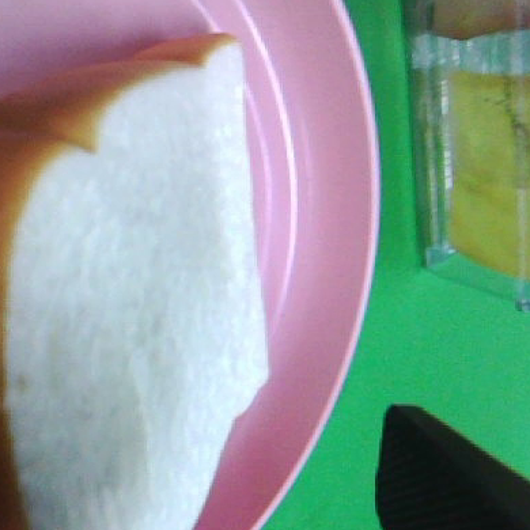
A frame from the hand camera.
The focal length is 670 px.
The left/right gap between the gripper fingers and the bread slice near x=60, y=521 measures 16 millimetres to the left.
